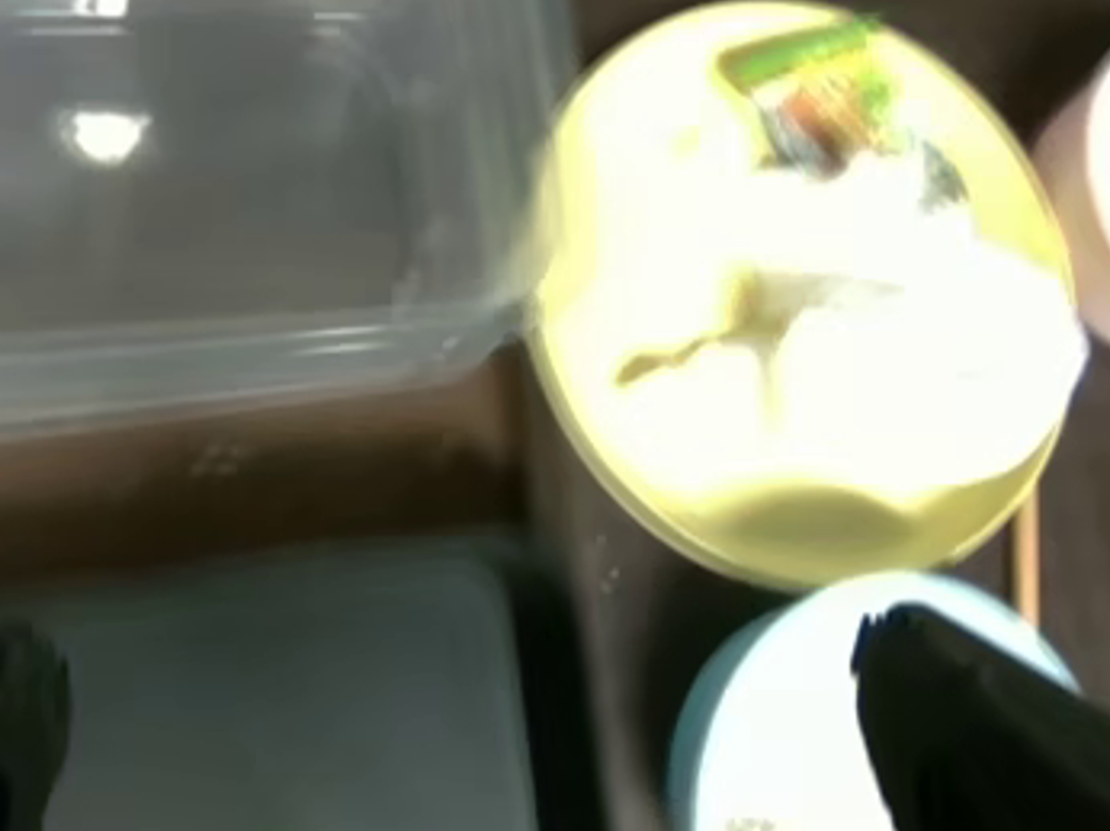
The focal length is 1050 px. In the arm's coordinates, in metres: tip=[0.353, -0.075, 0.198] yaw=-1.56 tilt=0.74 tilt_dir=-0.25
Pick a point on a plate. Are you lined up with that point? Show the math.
Plate: at (697, 518)
Where the gripper would land, going straight down: (275, 595)
Gap right in the picture ≈ 0.122 m
Gap up in the picture ≈ 0.023 m
Picture right, in the arm's axes = (cos(yaw), sin(yaw)) = (cos(-1.56), sin(-1.56)) = (0.011, -1.000)
Picture up, in the arm's axes = (-sin(yaw), cos(yaw)) = (1.000, 0.011)
Move = gap right × picture right + gap up × picture up = 0.122 × (0.011, -1.000) + 0.023 × (1.000, 0.011) = (0.024, -0.122) m
Goal = tip + move = (0.353, -0.075) + (0.024, -0.122) = (0.377, -0.197) m
Length of the move = √(0.024² + (-0.122)²) = 0.124 m
Lined up (within 0.02 m)? 0.124 ≥ 0.02, so no
